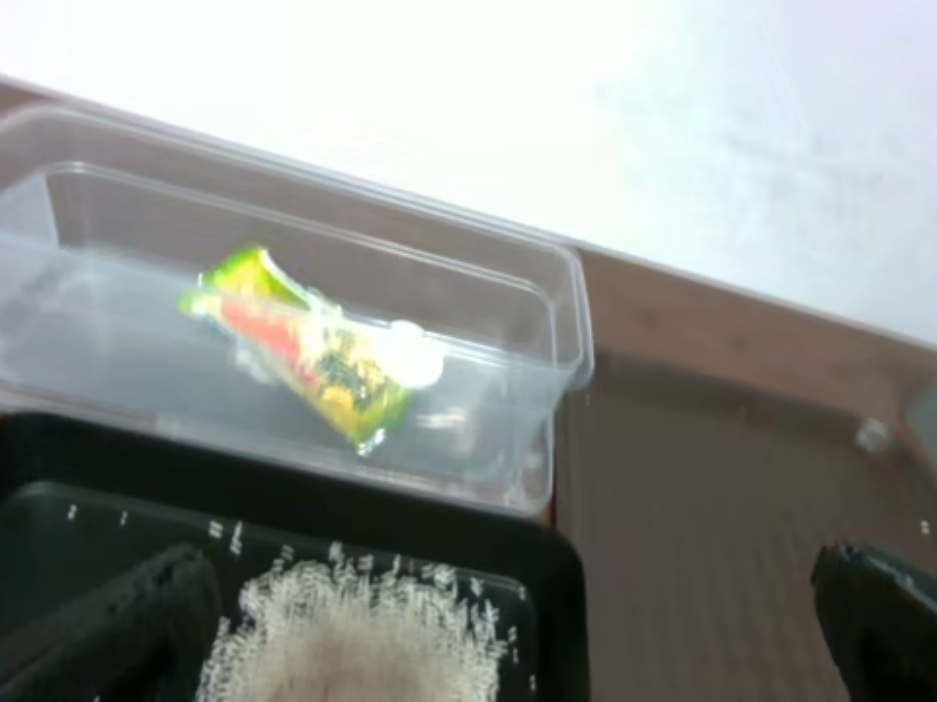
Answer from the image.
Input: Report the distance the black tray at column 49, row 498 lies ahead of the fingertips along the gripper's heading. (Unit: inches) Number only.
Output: 6.0
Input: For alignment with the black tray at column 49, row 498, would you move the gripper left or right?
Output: left
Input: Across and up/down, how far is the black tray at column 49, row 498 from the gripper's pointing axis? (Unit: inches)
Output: 8.2 to the left, 4.4 down
